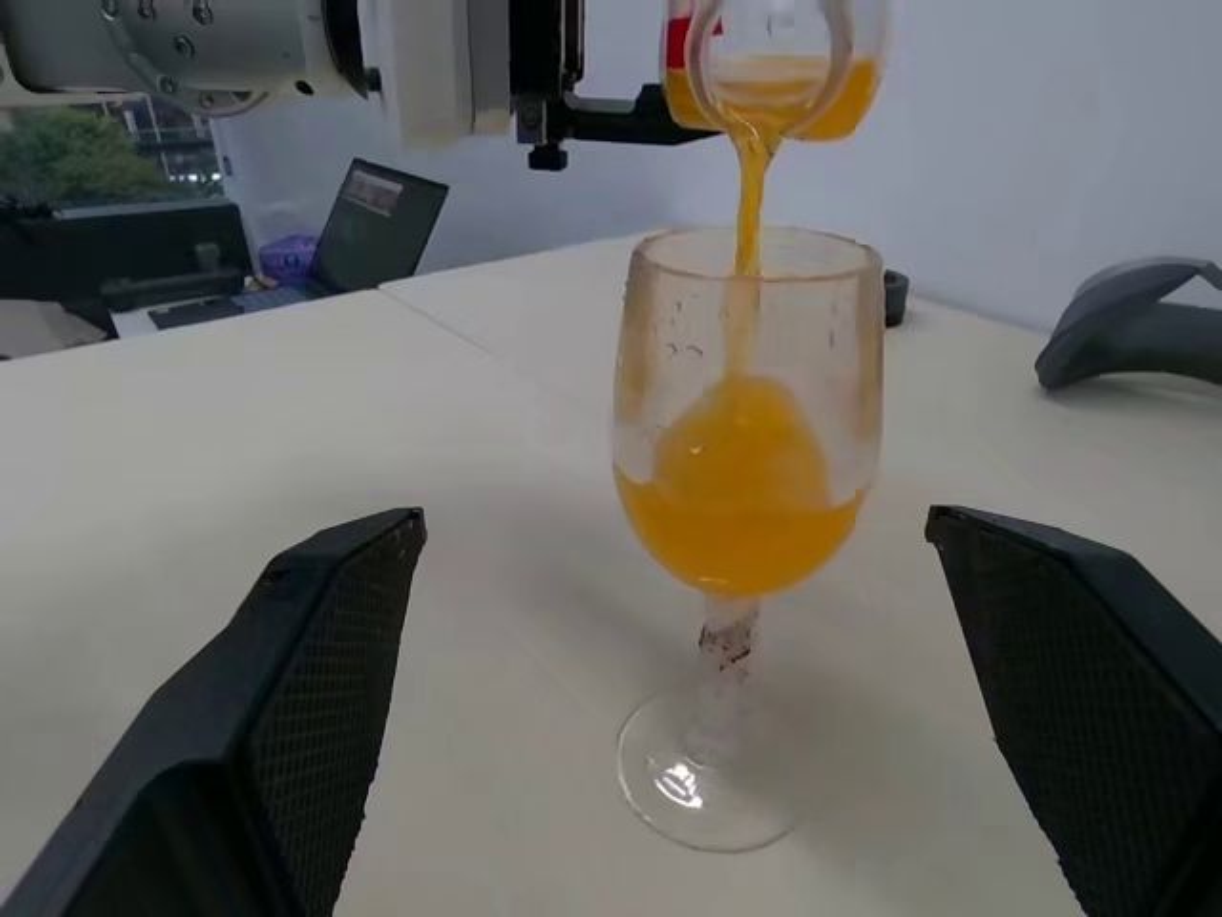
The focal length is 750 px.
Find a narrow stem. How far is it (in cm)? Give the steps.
Pixel: (728, 639)
Edges: (699, 679), (745, 684)
Apparent size = √((745 - 699)² + (684 - 679)²) = 46 px
Real size ≈ 1.4 cm
Depth = focal length × real size / apparent size = 750 × 1.4 / 46 = 22.8 cm
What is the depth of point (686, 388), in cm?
17.6
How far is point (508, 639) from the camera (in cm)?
30.3
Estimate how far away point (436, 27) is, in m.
0.173
